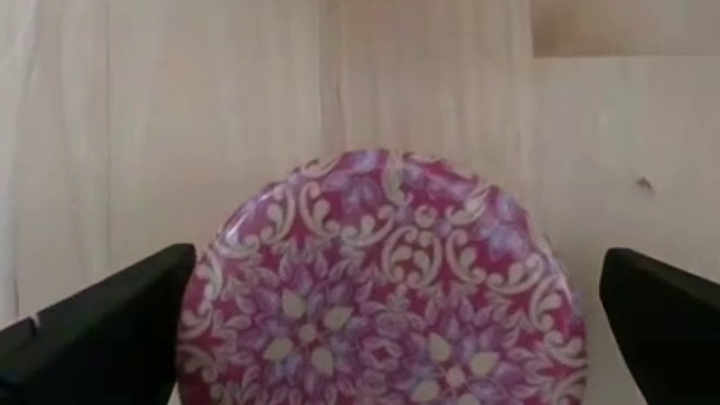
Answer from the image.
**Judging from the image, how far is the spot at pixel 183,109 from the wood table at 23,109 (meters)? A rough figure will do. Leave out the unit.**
0.04

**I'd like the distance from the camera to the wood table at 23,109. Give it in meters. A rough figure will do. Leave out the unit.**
0.12

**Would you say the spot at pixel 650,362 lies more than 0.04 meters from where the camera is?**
Yes.

